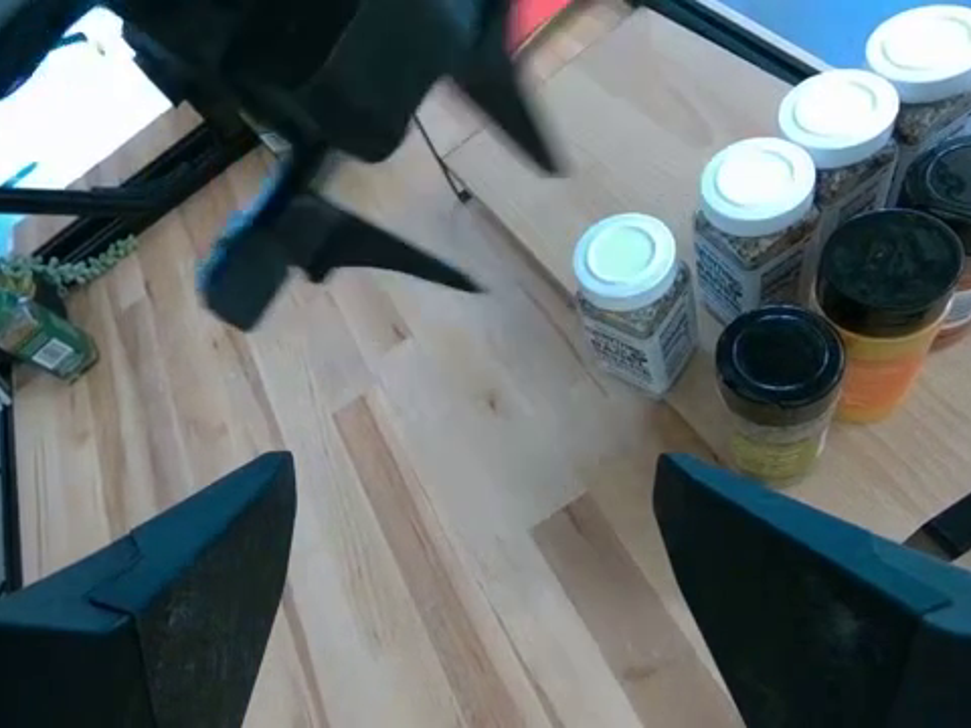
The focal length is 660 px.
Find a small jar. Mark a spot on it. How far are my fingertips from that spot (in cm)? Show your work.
Where the fingertips would meet: at (480, 477), depth ~ 10.9 cm
Small jar: at (632, 271), depth ~ 28.5 cm
Forward = object depth - fingertip depth = 28.5 - 10.9 = 17.6 cm
Right of the fingertips ~ 8.3 cm
Down from the fingertips ~ -5.9 cm
Distance = sqrt(forward**2 + right**2 + down**2) = sqrt(17.6**2 + 8.3**2 + (-5.9)**2) = 20.3 cm
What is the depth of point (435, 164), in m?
0.59
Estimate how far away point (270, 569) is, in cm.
9.2
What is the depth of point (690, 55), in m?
0.46
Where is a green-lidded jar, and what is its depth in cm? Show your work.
Pixel: (37, 334)
Opposite edges: (21, 358), (48, 311)
Size in pixels = sqrt((48 - 21)**2 + (358 - 311)**2) = 54 px
Real size ~ 5.1 cm
Distance from the camera = focal length * real size / size in pixels = 660 * 5.1 / 54 = 62.3 cm
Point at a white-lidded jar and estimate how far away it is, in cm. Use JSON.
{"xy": [933, 47], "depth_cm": 27.4}
